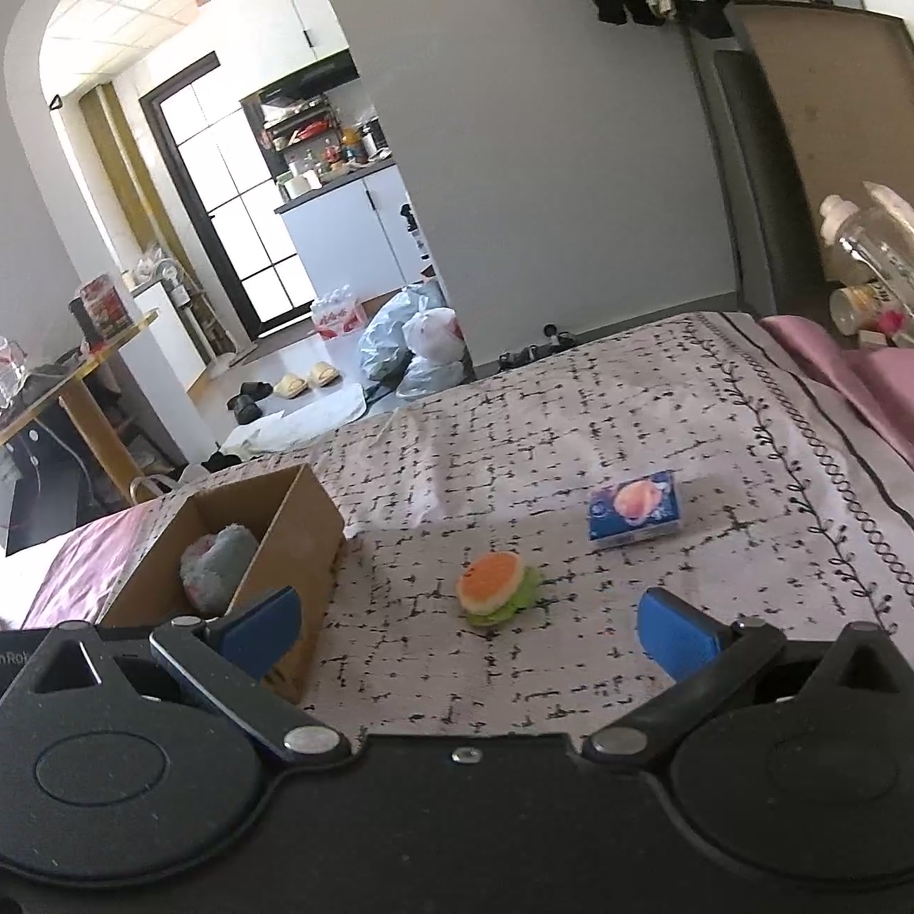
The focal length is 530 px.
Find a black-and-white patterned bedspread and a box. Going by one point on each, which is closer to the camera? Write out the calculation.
Black-and-white patterned bedspread: pixel (810, 528), depth: about 31.5 cm
Box: pixel (638, 509), depth: about 37.5 cm
Compare the depths: 31.5 < 37.5
Closer: black-and-white patterned bedspread
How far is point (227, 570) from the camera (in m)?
0.415
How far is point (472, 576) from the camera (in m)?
0.379
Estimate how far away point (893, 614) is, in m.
0.226
